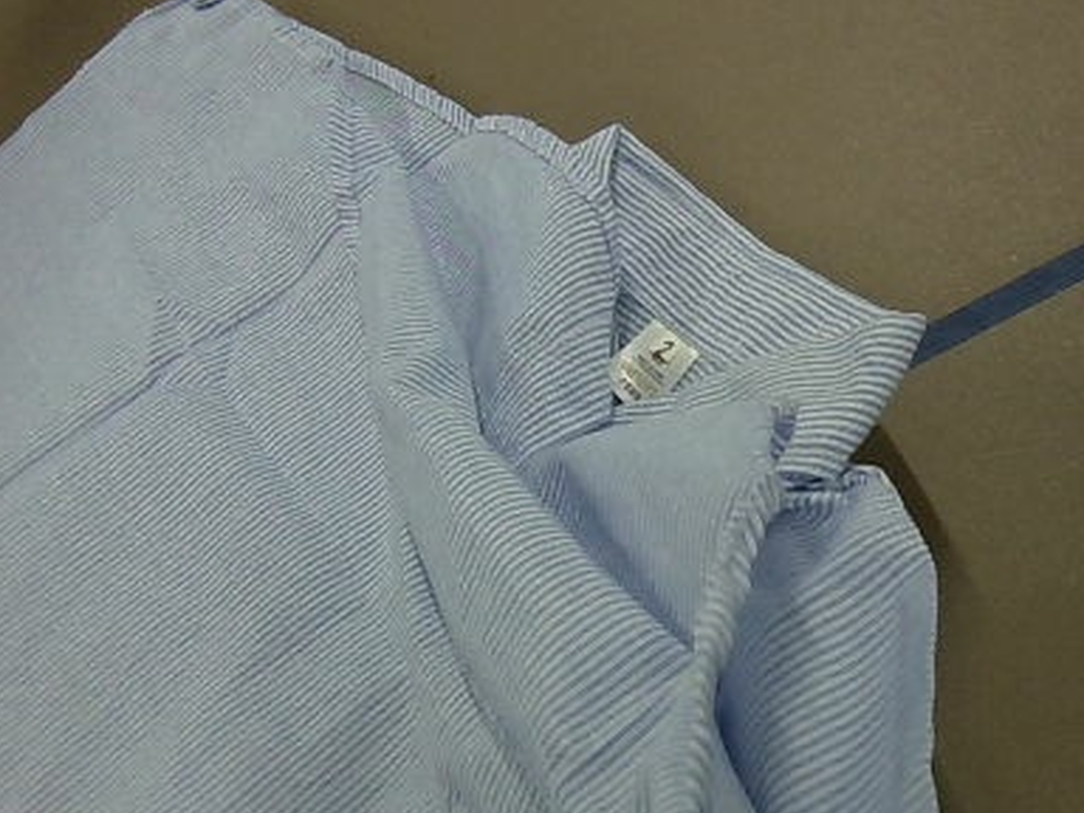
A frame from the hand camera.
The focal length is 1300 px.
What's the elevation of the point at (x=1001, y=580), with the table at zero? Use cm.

0.0

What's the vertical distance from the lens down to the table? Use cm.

31.2

